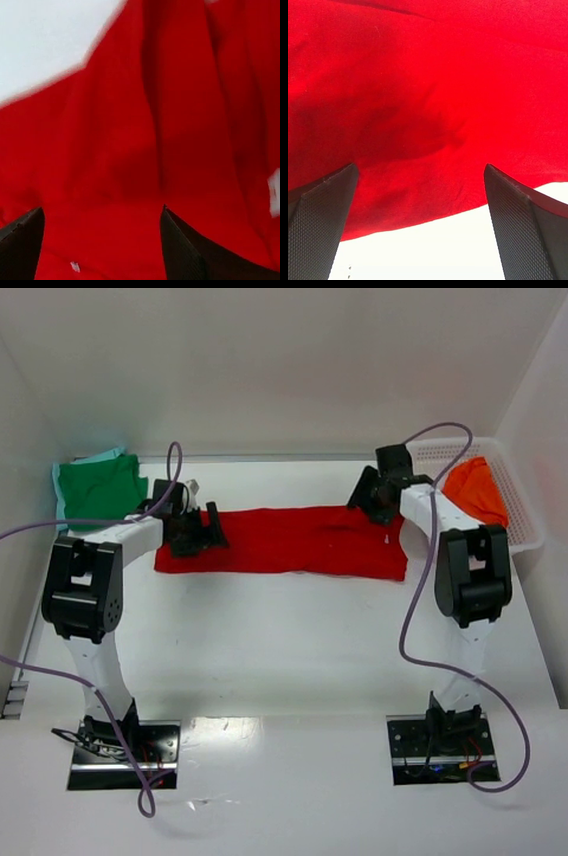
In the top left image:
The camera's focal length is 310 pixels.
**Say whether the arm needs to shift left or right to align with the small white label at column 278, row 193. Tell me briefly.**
My answer: right.

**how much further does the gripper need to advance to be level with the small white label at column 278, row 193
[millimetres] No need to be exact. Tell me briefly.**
I'd say 23 millimetres.

